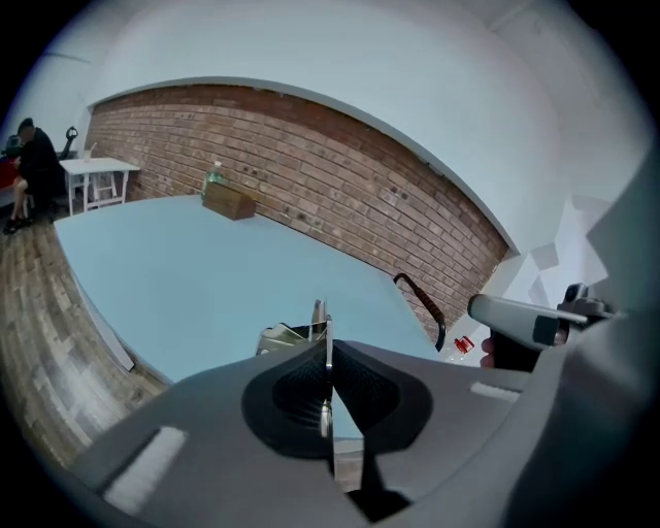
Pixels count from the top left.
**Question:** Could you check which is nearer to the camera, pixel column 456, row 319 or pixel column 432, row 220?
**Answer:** pixel column 432, row 220

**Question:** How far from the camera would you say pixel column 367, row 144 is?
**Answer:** 667 millimetres

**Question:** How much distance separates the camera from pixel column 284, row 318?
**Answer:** 294 millimetres

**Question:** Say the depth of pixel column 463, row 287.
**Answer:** 975 millimetres

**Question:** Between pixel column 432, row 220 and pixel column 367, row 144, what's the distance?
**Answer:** 557 millimetres

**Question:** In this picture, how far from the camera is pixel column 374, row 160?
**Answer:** 696 millimetres

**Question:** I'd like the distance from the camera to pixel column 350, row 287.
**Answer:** 547 millimetres

